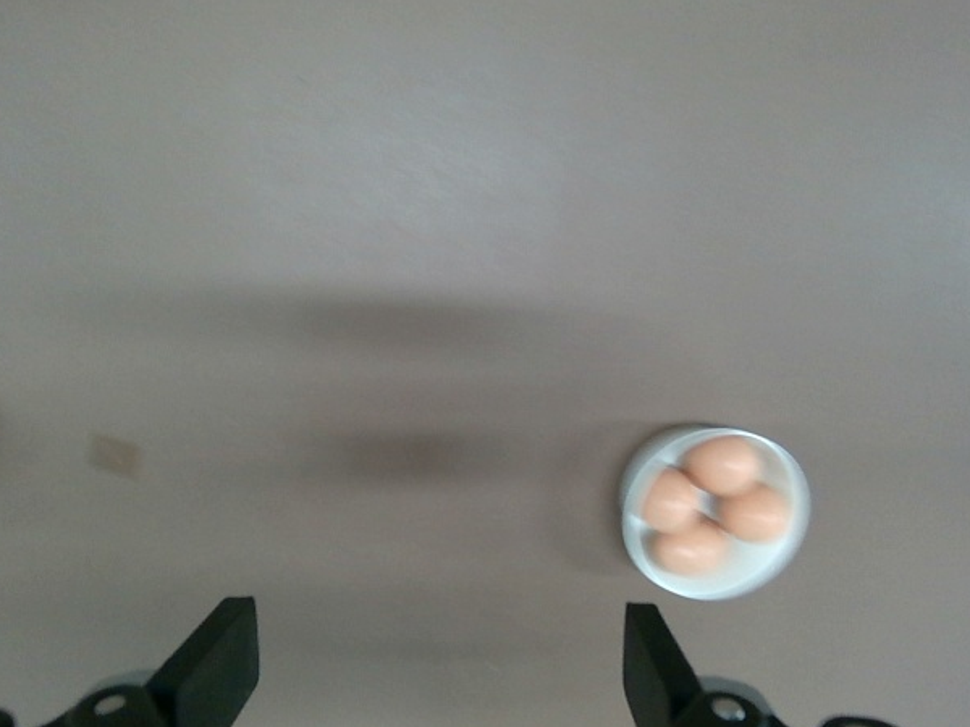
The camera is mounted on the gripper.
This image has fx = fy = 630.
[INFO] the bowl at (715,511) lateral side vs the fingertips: right
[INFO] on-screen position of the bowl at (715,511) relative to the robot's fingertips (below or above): above
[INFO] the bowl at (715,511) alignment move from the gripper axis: right: 170 millimetres and down: 57 millimetres
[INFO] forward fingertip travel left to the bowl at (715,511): 260 millimetres
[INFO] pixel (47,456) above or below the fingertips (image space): above
